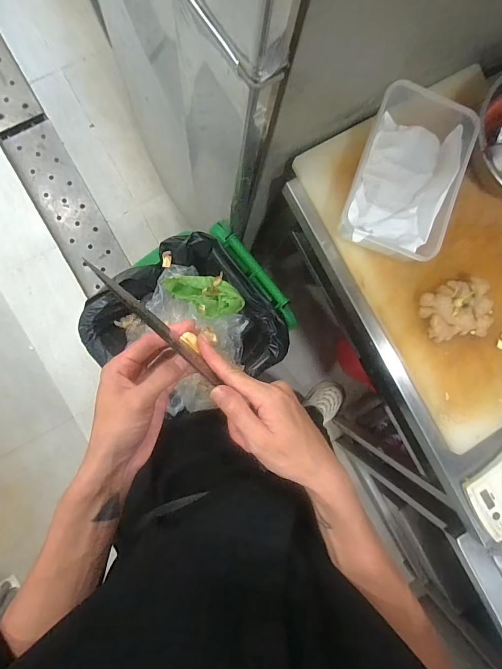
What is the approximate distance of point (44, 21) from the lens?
139.7cm

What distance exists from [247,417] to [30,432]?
1.36 meters

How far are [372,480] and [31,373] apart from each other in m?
1.32

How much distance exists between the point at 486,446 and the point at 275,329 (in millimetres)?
496

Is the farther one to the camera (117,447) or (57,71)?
(57,71)

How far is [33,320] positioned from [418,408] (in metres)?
1.32

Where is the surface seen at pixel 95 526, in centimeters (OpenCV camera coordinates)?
(-14.5, 18.0, 33.9)

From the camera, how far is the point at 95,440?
33.1cm

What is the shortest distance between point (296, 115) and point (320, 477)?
0.48 meters

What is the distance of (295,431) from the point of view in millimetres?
335

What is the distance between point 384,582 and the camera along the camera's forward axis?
0.34m

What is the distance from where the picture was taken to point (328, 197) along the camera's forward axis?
2.041 ft

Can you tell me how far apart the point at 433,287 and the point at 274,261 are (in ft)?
2.56

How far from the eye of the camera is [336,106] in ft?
1.83

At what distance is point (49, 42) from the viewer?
4.585ft

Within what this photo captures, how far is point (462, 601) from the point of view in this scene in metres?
1.09

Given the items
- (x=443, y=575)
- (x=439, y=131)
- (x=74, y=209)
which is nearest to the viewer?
(x=439, y=131)

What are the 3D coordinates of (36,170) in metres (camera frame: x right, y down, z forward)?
(-0.805, -0.615, 1.360)

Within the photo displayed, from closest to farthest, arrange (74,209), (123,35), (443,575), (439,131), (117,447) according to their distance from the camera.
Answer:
1. (117,447)
2. (439,131)
3. (123,35)
4. (443,575)
5. (74,209)

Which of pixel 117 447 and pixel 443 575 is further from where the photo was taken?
pixel 443 575

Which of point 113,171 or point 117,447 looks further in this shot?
point 113,171

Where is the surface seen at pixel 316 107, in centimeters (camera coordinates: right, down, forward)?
(9.3, -32.6, 52.1)

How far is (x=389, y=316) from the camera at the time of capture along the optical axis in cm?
63.5
